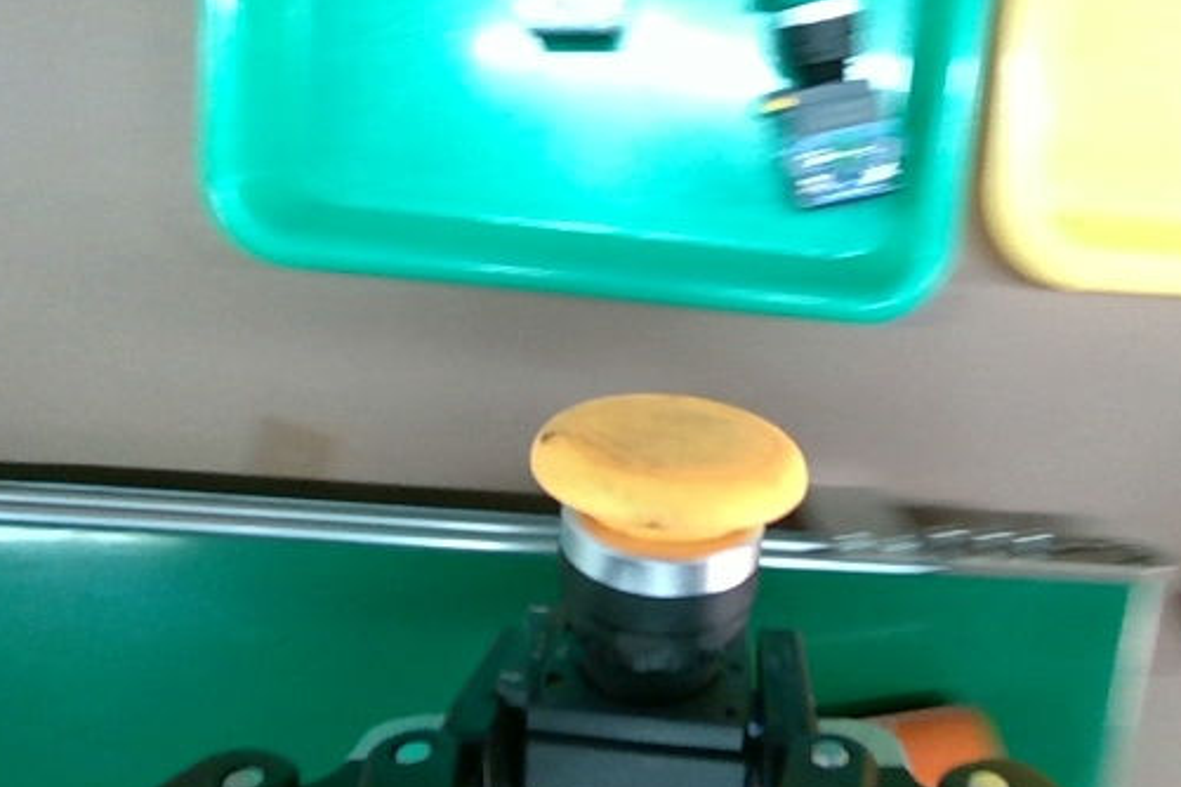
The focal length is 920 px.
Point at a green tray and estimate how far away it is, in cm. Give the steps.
Position in the image: (394, 135)
Edge pixels: (203, 51), (986, 51)
Size in the image = 986 - 203 = 783 px
True size ~ 25.5 cm
Distance = focal length * true size / size in the image = 920 * 25.5 / 783 = 30.0 cm
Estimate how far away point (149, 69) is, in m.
0.31
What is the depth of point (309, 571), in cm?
27.7
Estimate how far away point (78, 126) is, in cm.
31.2
